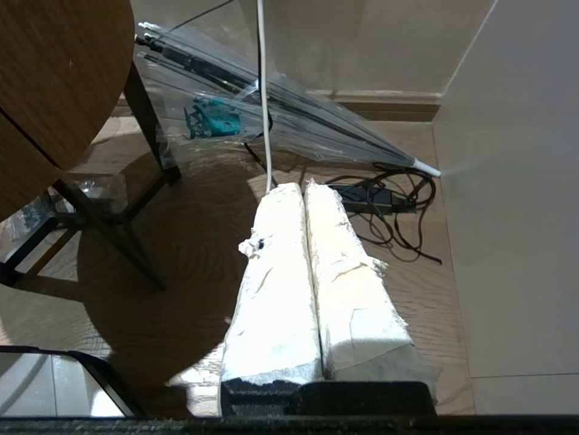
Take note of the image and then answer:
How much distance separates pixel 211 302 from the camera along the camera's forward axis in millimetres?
693

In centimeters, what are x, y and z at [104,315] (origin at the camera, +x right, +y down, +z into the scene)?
(-33.6, 17.7, 67.7)

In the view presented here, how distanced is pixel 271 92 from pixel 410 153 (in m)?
0.34

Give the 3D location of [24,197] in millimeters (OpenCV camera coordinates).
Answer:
(-202, -15, 280)

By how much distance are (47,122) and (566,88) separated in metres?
0.52

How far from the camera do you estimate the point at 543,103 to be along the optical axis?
48.7 cm

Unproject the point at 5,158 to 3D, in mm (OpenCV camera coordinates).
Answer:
(-192, -40, 248)

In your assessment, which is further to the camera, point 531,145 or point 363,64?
point 363,64

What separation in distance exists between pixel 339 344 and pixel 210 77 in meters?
0.68

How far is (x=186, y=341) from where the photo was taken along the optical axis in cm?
66.7

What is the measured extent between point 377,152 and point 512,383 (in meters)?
0.45

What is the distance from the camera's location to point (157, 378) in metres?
0.64

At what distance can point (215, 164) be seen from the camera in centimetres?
79.6

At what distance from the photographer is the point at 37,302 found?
0.68 metres

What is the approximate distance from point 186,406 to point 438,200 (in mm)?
602

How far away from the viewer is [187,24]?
63.5cm

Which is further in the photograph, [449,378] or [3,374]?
[449,378]

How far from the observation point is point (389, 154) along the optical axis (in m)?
0.79

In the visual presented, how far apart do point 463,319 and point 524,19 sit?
1.561ft

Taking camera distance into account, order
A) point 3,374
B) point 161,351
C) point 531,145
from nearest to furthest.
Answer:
point 3,374, point 531,145, point 161,351

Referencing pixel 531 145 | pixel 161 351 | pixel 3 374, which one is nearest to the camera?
pixel 3 374

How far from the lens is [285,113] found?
0.71m
